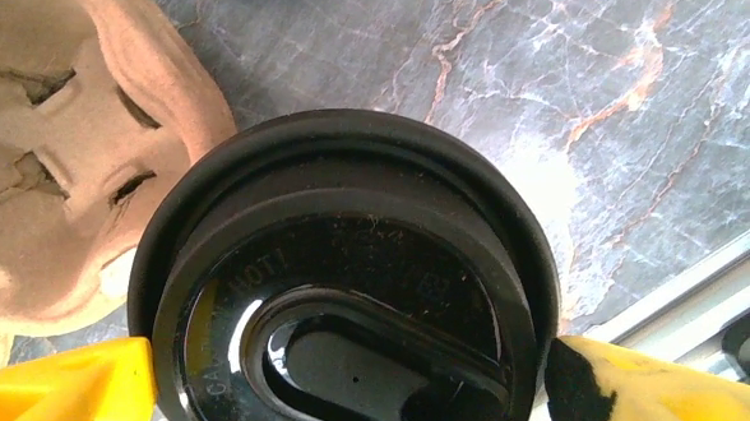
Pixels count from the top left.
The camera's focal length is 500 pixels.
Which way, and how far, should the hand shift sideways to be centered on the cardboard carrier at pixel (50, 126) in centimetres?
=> left by 11.0 cm
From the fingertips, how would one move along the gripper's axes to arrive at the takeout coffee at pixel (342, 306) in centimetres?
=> right by 0.0 cm, up by 1.1 cm, forward by 0.3 cm
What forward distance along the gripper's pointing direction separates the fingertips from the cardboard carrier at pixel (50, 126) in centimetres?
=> 10.6 cm
